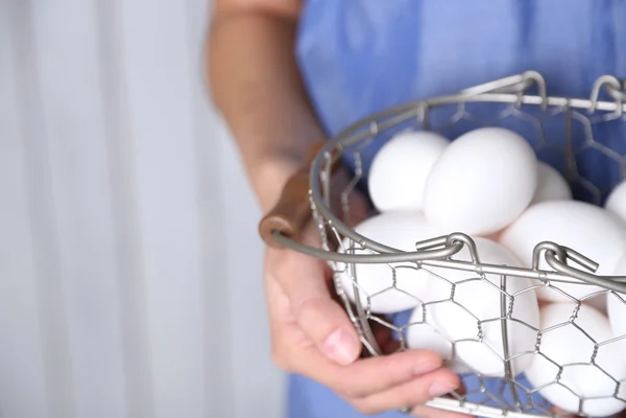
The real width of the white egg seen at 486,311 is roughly 4.1 cm.
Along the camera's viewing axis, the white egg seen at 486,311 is 51.7 cm out.
